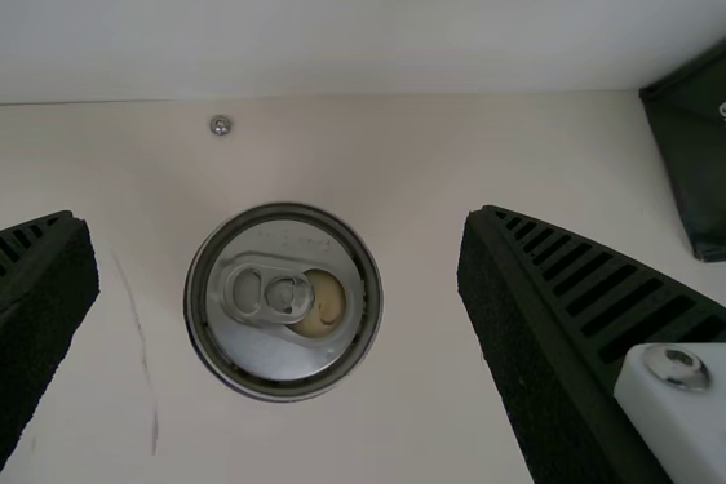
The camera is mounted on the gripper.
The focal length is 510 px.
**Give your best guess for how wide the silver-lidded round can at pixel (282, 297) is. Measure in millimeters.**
approximately 55 mm

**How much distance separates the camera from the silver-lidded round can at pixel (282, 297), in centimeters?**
approximately 13.9 cm

